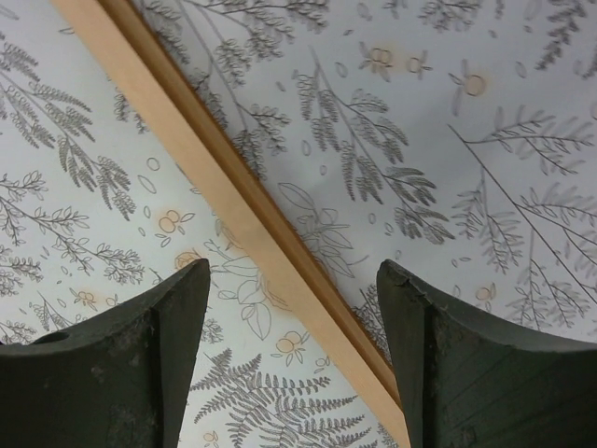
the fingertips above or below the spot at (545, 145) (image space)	below
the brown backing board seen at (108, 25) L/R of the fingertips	left
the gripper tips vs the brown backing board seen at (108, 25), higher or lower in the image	lower
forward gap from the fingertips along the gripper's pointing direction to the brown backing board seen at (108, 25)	0.07 metres
